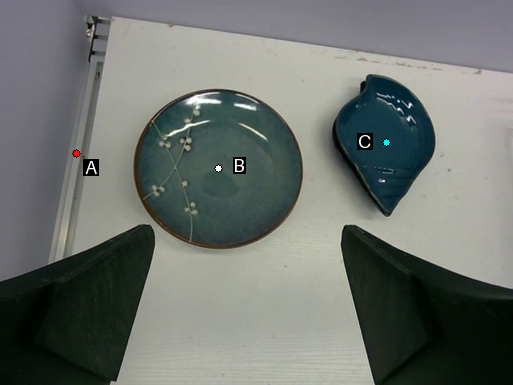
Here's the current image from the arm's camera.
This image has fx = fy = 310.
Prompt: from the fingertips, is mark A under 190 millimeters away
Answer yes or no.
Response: No.

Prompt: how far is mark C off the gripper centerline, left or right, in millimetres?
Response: 199 to the right

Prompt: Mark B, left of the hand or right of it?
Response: left

